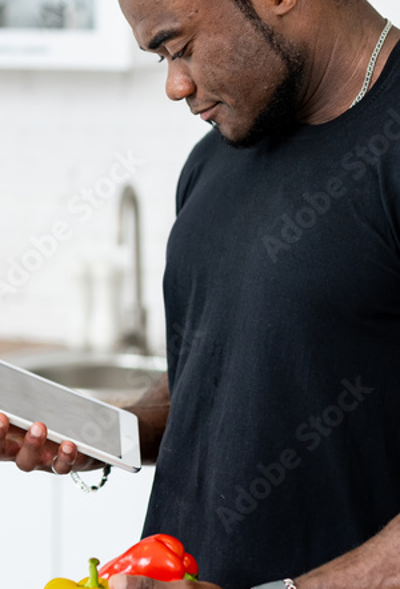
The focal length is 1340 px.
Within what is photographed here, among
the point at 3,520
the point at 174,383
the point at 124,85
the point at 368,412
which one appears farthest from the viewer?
the point at 124,85

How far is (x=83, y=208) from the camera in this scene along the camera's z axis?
322 cm

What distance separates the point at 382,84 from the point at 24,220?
1962mm

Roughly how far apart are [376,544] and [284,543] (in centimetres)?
17

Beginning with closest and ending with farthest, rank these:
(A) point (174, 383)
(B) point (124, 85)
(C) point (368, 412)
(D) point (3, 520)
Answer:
(C) point (368, 412), (A) point (174, 383), (D) point (3, 520), (B) point (124, 85)

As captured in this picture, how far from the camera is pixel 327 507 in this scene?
55.7 inches

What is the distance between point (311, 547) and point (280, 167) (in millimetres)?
410

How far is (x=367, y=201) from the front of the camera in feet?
4.44

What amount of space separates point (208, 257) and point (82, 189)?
1723mm

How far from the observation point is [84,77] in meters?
3.17

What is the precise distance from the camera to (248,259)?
4.79 ft

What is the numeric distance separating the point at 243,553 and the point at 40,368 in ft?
5.17

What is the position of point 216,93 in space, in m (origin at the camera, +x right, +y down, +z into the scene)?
(0.02, -0.21, 1.43)

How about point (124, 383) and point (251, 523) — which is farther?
point (124, 383)

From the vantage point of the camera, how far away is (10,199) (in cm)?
326

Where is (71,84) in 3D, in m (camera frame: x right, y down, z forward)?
(-0.31, -0.50, 3.18)

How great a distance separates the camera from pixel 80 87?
3.18 meters

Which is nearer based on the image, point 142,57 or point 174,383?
point 174,383

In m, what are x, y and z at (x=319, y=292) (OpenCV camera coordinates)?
(0.12, 0.00, 1.39)

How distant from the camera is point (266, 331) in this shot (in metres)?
1.43

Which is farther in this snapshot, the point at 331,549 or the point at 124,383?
the point at 124,383

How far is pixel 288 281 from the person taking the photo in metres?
1.41

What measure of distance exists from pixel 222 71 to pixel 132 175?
5.85 ft
